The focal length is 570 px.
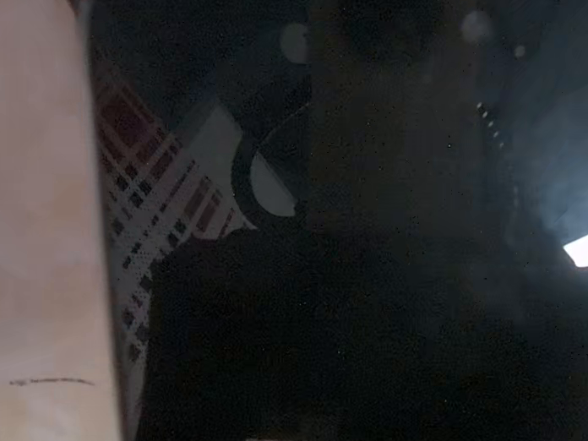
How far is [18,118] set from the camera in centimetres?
16.3

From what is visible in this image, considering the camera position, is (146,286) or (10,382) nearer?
(146,286)

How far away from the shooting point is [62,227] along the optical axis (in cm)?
16.3

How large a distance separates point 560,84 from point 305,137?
1.09 inches

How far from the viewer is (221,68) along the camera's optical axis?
64 mm

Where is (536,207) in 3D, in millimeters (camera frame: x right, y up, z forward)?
(28, 1, 63)

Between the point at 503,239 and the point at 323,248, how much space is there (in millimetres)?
21

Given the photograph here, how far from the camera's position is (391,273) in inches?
2.65

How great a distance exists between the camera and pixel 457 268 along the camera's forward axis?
2.60 inches

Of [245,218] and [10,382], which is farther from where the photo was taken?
[10,382]

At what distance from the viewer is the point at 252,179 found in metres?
0.066

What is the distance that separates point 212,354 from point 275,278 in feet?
0.044

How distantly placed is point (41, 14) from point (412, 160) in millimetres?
132

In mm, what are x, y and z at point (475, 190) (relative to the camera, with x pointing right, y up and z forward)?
(21, 3, 63)

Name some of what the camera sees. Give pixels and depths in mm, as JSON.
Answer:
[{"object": "held phone", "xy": [383, 243], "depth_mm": 66}]

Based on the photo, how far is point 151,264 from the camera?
0.071 m

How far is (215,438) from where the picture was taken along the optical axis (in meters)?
0.078
